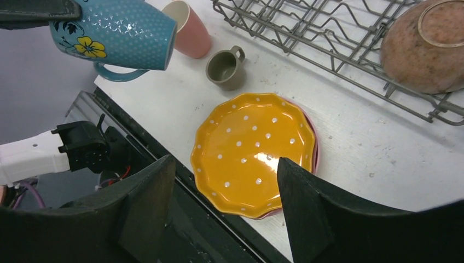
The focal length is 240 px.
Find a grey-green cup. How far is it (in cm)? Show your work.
Position in the image: (227, 81)
Edges: (221, 51), (234, 89)
Apparent size = sqrt((234 - 221)^2 + (89 - 51)^2) = 40 px
Real size: about 7.5 cm
Distance from the camera = focal length * real size / apparent size = 240 * 7.5 / 40 = 45.0 cm
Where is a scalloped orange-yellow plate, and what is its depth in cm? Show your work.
Position in the image: (255, 130)
Edges: (211, 201), (292, 105)
Apparent size = sqrt((292 - 211)^2 + (201 - 105)^2) = 126 px
Real size: about 19.1 cm
Distance from the camera = focal length * real size / apparent size = 240 * 19.1 / 126 = 36.4 cm
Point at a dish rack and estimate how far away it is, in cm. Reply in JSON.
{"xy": [329, 31], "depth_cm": 39.4}
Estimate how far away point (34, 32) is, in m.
0.541
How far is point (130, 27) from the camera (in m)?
0.223
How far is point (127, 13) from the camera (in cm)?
22.2
